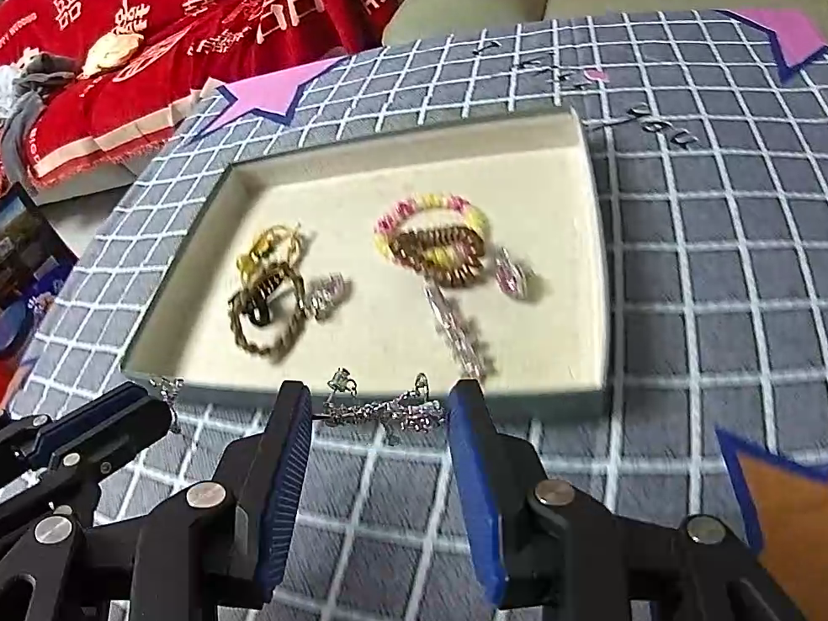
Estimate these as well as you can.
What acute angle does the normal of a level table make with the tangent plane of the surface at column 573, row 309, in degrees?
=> 90
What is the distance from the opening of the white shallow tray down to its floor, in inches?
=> 1.1
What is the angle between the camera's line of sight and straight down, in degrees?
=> 40
